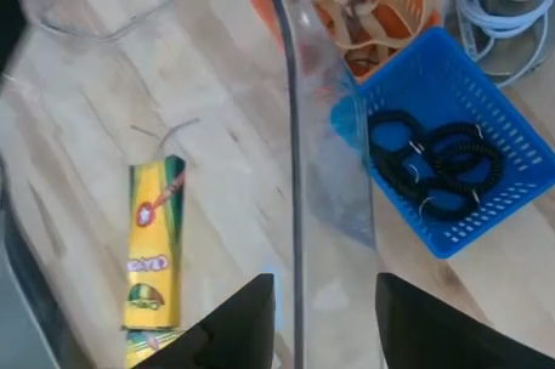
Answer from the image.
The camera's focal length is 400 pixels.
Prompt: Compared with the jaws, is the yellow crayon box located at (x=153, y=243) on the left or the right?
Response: left

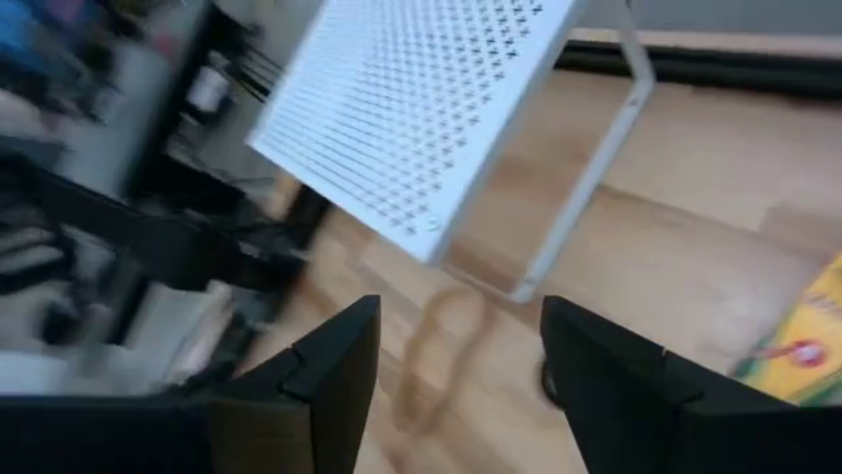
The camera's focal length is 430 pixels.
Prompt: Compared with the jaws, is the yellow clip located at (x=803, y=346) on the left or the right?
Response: right

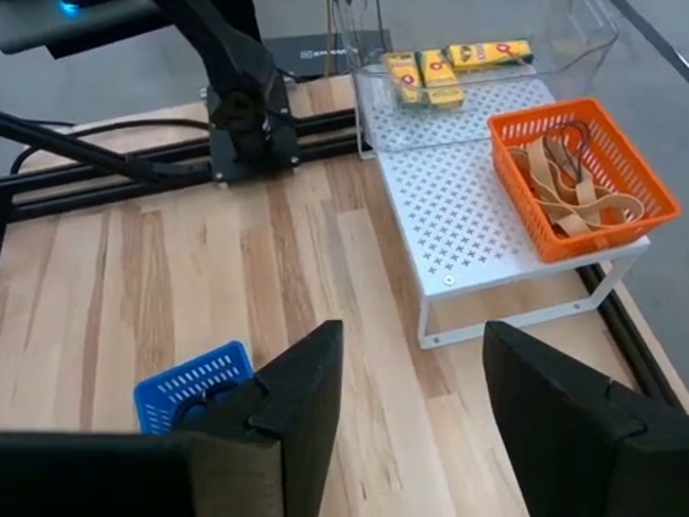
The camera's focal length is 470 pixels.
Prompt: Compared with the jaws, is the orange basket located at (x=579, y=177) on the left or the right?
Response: right

